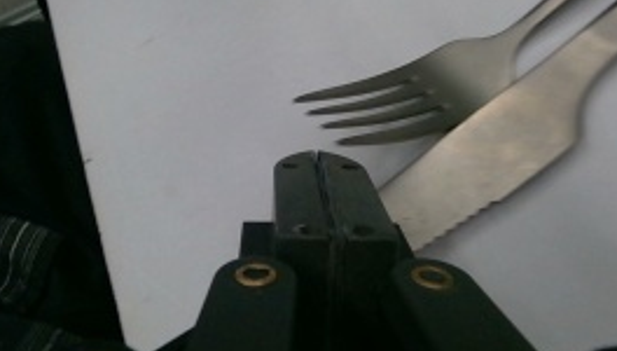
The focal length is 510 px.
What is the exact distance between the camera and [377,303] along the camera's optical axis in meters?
0.07

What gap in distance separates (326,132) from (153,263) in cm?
5.7

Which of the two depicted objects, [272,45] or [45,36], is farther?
[45,36]

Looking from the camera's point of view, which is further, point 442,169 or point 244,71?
point 244,71

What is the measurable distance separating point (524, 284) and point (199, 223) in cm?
7.8

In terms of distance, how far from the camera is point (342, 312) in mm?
74

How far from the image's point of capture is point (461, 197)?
125 mm

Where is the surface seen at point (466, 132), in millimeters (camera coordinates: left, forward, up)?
(-39, 132, 11)

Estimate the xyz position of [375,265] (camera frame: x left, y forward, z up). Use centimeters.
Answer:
(-0.9, 7.3, -1.3)

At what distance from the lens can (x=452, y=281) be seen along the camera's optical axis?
2.74 inches

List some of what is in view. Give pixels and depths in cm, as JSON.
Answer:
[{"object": "knife", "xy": [505, 146], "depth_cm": 12.9}]

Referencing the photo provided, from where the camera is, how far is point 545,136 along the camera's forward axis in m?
0.13

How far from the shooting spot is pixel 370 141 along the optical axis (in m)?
0.14

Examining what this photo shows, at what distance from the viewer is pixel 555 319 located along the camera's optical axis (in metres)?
0.11

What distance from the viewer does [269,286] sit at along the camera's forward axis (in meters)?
0.07

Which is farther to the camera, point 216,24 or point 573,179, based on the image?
point 216,24

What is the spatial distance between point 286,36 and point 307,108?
0.094 feet

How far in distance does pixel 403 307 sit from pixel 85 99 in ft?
0.43
